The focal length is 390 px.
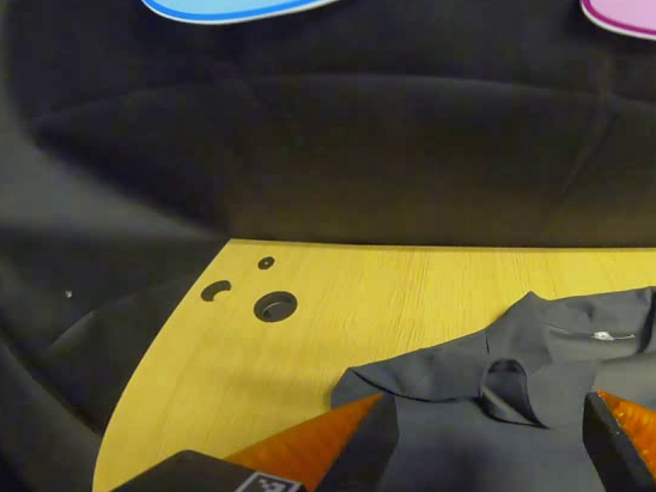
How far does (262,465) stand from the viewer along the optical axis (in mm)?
102

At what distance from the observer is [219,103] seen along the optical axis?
1.176 ft

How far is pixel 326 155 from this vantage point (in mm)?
385

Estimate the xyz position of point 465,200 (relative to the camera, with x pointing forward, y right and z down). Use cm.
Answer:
(39.3, 14.7, -5.7)

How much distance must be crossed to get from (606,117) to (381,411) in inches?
12.64

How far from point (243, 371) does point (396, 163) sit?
0.940 feet

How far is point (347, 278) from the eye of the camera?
1.550ft

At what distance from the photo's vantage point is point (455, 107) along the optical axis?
0.298 meters

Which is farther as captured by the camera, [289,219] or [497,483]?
[289,219]

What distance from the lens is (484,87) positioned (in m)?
0.274

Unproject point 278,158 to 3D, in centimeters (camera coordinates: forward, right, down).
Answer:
(40.6, -5.8, -10.3)

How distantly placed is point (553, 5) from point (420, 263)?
0.360 metres

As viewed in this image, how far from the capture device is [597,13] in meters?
0.182

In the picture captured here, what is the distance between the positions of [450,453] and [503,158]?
0.996ft

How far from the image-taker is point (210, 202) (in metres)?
0.504

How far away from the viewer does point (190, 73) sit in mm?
334

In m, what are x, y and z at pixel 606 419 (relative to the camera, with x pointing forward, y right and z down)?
(0.097, 0.090, 0.075)

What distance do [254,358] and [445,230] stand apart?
10.98 inches

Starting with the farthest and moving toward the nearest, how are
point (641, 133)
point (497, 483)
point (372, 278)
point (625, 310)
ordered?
point (372, 278) → point (625, 310) → point (641, 133) → point (497, 483)

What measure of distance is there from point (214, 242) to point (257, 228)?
0.102m

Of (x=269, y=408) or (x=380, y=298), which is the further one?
(x=380, y=298)

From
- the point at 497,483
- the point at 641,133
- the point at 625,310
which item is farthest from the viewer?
the point at 625,310

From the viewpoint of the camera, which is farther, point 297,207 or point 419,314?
point 297,207
